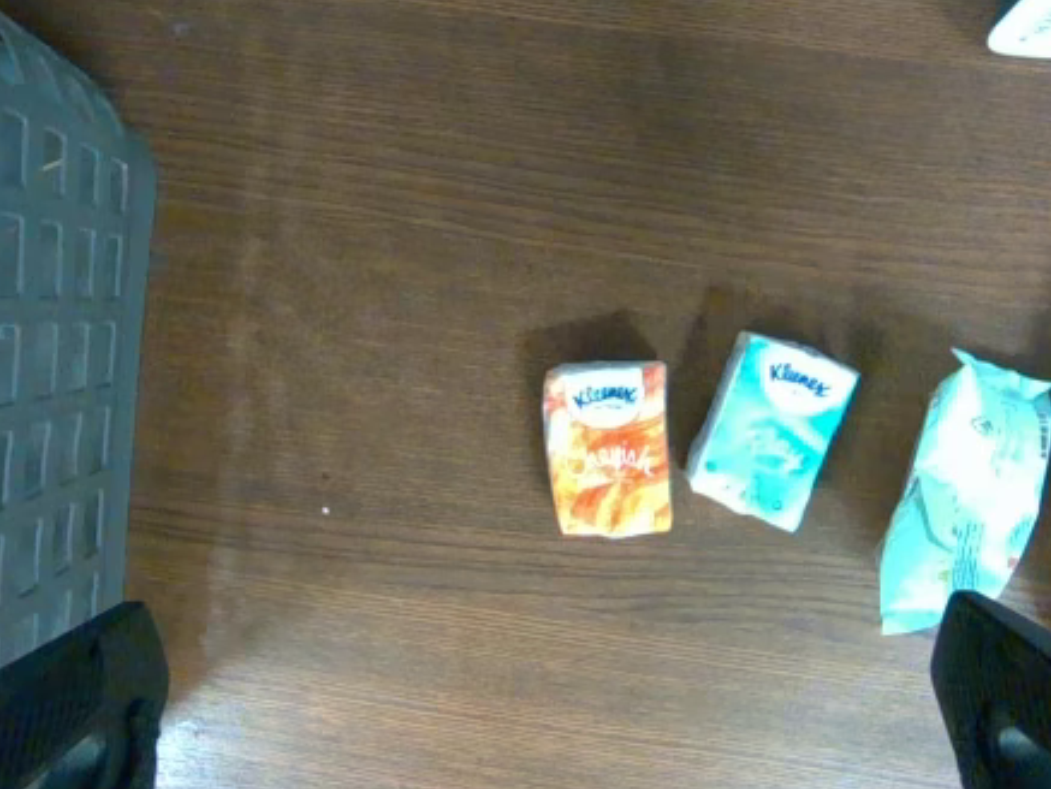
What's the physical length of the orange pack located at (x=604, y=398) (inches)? 3.0
